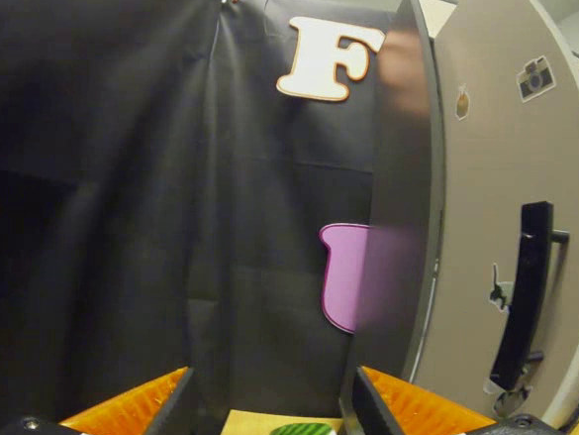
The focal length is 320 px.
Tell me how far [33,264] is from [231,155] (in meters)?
0.513

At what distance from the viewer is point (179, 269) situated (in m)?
0.580

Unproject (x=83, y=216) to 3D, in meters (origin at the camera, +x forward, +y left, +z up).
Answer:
(0.334, 0.255, 0.004)

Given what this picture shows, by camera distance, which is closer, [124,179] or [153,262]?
[124,179]

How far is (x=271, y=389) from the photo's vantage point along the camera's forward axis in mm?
711

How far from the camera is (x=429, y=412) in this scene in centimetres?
8.5

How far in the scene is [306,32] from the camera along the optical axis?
0.697 metres

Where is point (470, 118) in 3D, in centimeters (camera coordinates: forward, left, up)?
(31.3, -21.4, 13.4)

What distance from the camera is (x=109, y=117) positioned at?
35.9 centimetres

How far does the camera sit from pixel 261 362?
708 mm

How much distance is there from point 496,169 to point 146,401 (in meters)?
0.341

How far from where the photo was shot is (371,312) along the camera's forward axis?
559 millimetres

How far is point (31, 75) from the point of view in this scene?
20.8 cm

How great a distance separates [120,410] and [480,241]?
1.088 ft

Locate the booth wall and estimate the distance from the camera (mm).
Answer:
(40, 167), 252 mm

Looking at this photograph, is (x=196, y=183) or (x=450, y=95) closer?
(x=450, y=95)

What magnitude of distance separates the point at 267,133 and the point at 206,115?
0.148 m

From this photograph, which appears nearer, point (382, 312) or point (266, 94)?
point (382, 312)
